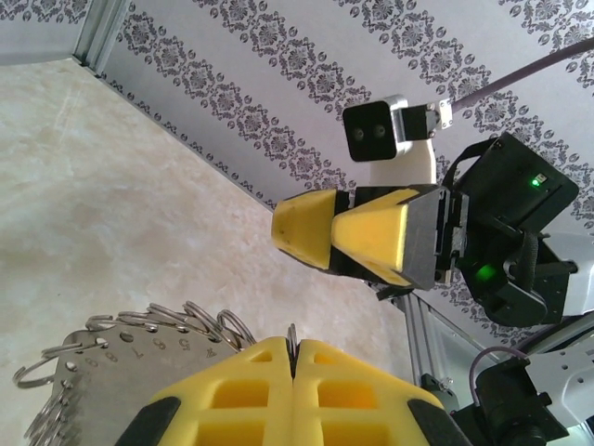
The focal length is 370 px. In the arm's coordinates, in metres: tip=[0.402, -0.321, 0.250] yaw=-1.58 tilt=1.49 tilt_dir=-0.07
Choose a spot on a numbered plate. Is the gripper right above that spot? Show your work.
Numbered plate: at (111, 367)
Spot straight below the gripper: below the picture
Error right in the picture ≈ -0.036 m
Error up in the picture ≈ 0.009 m
Picture right, in the arm's axes = (cos(yaw), sin(yaw)) = (cos(-1.58), sin(-1.58)) = (-0.009, -1.000)
Picture up, in the arm's axes = (-sin(yaw), cos(yaw)) = (1.000, -0.009)
Move = error right × picture right + error up × picture up = -0.036 × (-0.009, -1.000) + 0.009 × (1.000, -0.009) = (0.009, 0.036) m
Goal = tip + move = (0.402, -0.321) + (0.009, 0.036) = (0.411, -0.285) m
Distance to move = √(0.009² + 0.036²) = 0.037 m
Lined up (within 0.02 m)? 0.037 ≥ 0.02, so no
